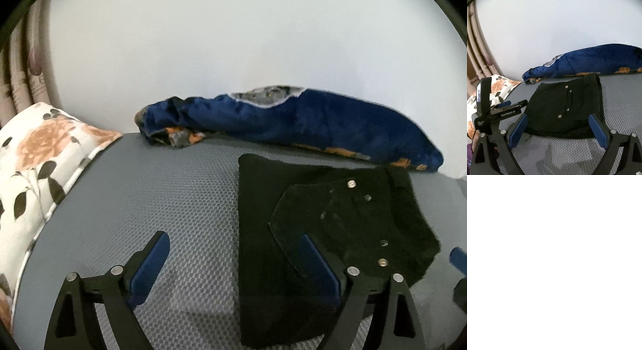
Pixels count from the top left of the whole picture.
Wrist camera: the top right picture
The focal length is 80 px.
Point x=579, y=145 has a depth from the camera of 14.7 cm.
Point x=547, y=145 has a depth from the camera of 17.5 cm.
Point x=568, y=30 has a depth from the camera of 39.1 cm.
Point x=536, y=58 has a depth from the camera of 61.2 cm.
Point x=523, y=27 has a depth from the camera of 47.8 cm.
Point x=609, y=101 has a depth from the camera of 21.1 cm.
